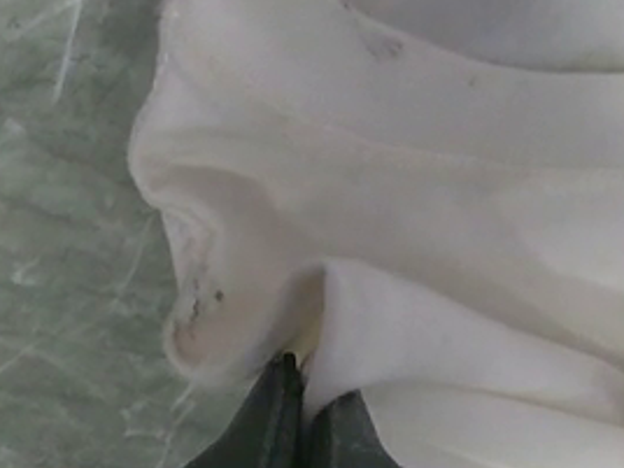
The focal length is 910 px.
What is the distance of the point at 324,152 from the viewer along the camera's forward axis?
0.166 meters

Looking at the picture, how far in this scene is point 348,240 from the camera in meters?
0.175

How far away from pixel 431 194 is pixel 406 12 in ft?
0.120

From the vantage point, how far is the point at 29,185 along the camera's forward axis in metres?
0.168

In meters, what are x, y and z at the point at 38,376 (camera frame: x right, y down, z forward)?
(-0.058, 0.031, 0.197)

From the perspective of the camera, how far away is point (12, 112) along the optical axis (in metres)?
0.159

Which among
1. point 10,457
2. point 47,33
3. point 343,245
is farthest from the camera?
point 10,457

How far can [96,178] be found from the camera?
0.552 feet

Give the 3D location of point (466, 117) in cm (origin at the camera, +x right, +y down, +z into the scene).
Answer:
(2.8, -2.1, 16.5)

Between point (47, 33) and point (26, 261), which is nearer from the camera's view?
point (47, 33)

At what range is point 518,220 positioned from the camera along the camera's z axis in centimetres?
17.9

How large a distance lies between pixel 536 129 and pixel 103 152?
0.079m

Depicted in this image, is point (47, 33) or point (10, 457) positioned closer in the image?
point (47, 33)

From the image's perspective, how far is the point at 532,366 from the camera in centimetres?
19.0

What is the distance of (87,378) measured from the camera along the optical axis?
0.652ft

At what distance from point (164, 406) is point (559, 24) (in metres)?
0.118

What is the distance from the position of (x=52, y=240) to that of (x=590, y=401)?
0.389 ft

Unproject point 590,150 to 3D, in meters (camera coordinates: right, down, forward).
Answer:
(0.053, -0.016, 0.171)

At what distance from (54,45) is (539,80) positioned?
0.271ft

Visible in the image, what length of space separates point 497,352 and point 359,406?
0.069 metres

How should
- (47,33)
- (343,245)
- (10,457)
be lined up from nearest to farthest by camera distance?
(47,33), (343,245), (10,457)

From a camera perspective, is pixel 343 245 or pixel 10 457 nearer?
pixel 343 245

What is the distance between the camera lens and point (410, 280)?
6.96 inches
